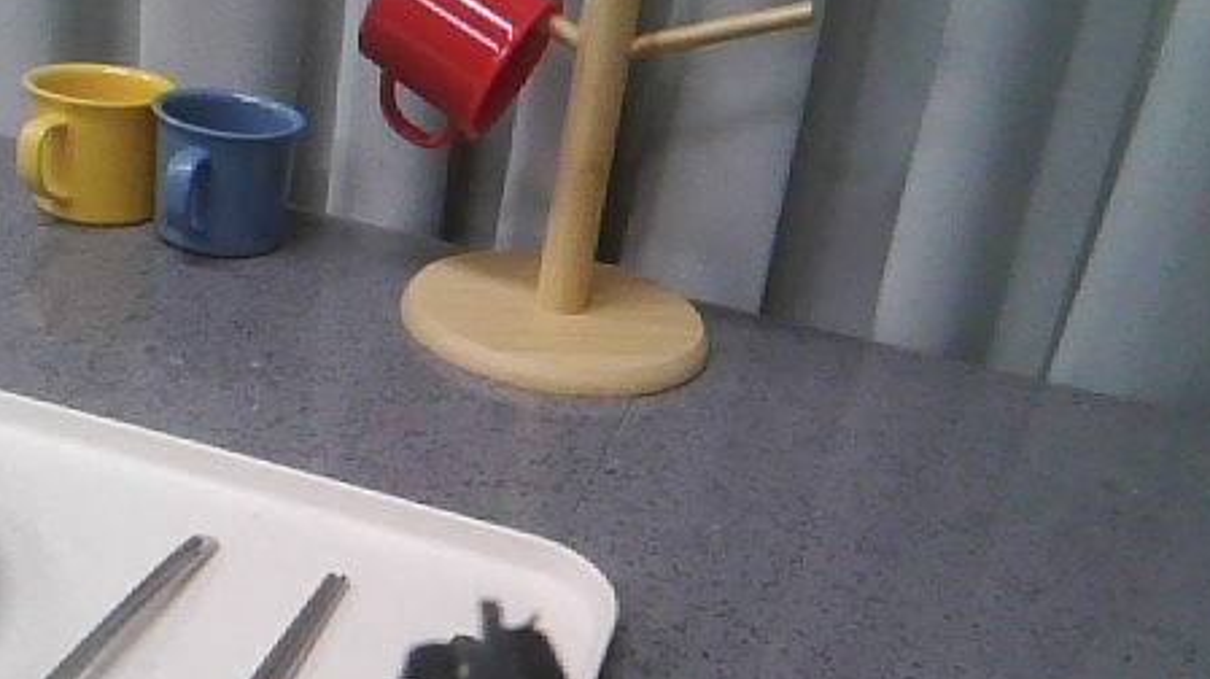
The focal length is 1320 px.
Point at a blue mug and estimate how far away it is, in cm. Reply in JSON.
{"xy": [227, 144], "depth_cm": 63.6}
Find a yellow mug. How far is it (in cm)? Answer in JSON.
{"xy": [87, 138], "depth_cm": 66.5}
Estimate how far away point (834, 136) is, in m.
0.671
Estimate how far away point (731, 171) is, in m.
0.665
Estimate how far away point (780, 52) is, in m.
0.635
